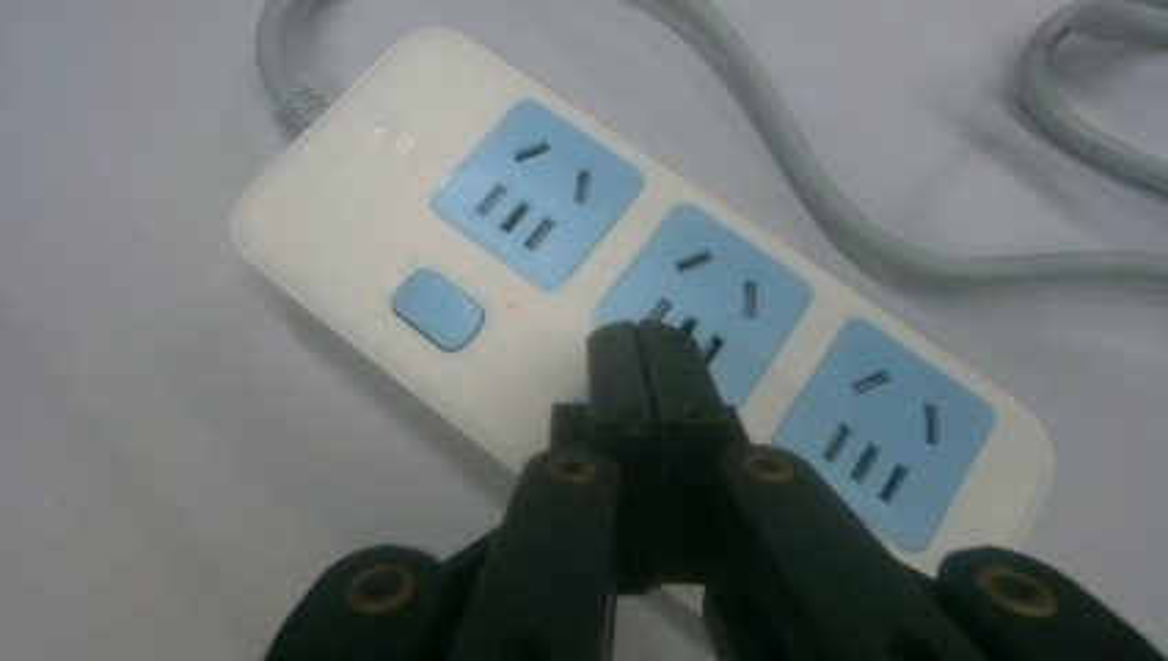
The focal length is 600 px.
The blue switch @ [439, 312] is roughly 1 cm across.
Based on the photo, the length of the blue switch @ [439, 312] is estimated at 2 cm.
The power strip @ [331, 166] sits 13 cm from the camera.
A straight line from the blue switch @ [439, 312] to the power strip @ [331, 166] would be 4 cm long.
